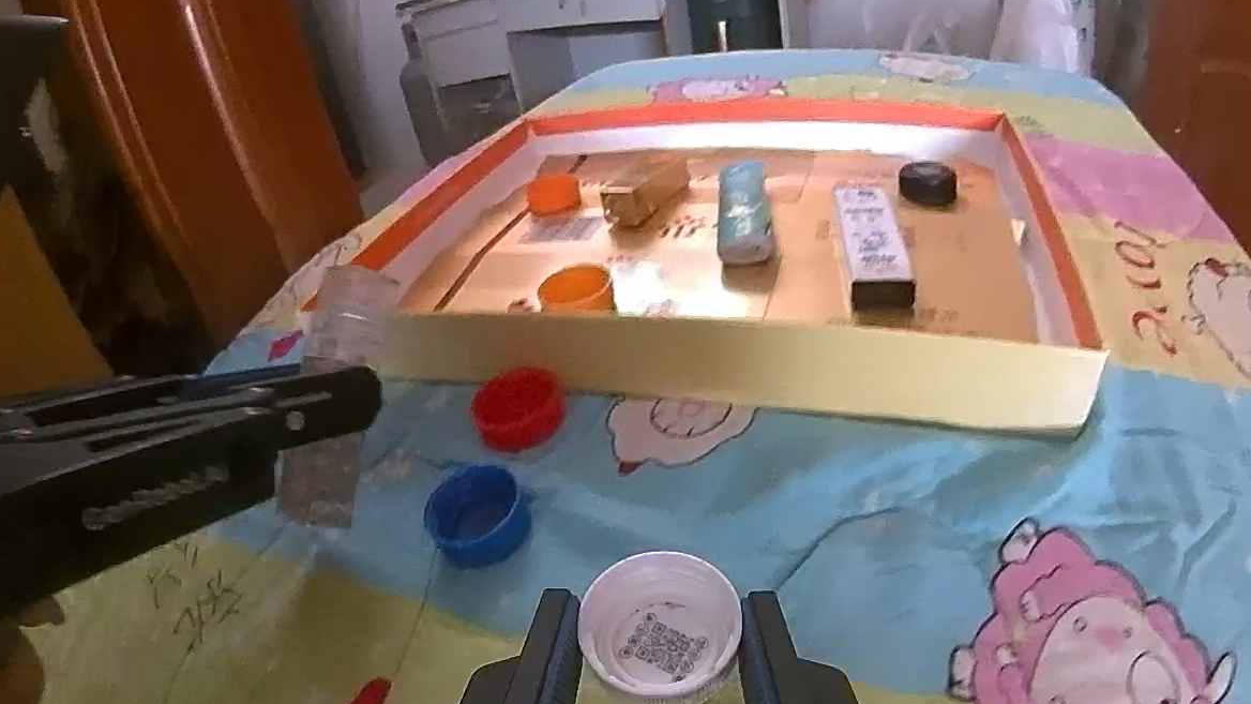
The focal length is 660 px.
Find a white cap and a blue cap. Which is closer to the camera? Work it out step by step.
White cap: at (662, 620), depth ≈ 11.9 cm
Blue cap: at (477, 514), depth ≈ 18.9 cm
Comparison: 11.9 < 18.9
Answer: white cap
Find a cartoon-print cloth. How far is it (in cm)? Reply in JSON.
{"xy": [1173, 601], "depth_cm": 13.1}
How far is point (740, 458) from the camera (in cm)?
19.3
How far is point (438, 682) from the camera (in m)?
0.15
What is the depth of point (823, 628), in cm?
14.9
